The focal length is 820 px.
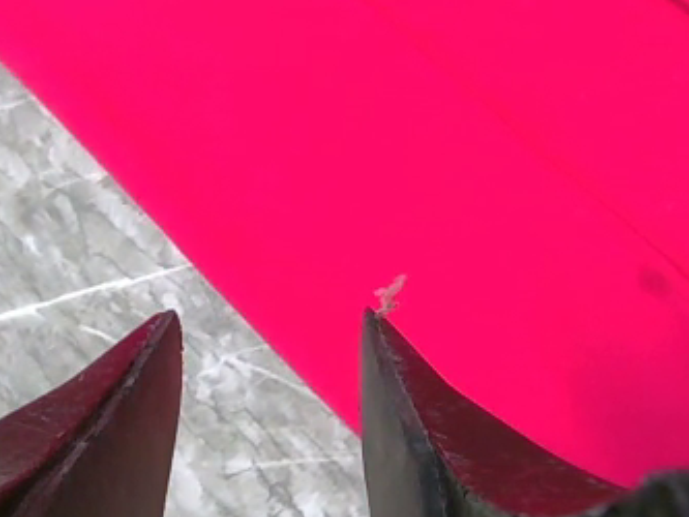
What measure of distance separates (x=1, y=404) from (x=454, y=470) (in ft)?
0.91

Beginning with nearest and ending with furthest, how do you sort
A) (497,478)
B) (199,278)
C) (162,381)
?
(497,478), (162,381), (199,278)

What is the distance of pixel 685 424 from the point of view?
239 millimetres

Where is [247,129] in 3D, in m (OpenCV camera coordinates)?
(-0.033, -0.043, 0.269)

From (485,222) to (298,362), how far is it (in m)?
0.08

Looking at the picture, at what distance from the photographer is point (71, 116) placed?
0.969 ft

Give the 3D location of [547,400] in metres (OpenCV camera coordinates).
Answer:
(0.060, 0.042, 0.248)

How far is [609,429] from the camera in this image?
0.24 meters

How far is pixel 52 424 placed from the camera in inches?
3.63

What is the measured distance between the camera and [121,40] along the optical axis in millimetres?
280

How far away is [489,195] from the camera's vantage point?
0.828 feet

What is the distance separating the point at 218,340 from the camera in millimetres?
288

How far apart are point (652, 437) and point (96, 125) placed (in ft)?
0.69

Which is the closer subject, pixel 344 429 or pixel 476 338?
pixel 476 338

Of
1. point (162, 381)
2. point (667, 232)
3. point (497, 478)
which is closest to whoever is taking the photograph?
point (497, 478)

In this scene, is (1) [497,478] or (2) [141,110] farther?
(2) [141,110]

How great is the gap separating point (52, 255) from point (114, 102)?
0.06 m

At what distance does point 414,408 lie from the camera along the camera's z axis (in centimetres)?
9.9

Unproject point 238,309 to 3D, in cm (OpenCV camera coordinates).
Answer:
(-3.7, 1.8, 28.3)

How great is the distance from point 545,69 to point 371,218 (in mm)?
70

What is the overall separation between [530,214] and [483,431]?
16.5cm

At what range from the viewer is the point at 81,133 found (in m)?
0.29

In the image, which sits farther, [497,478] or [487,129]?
[487,129]
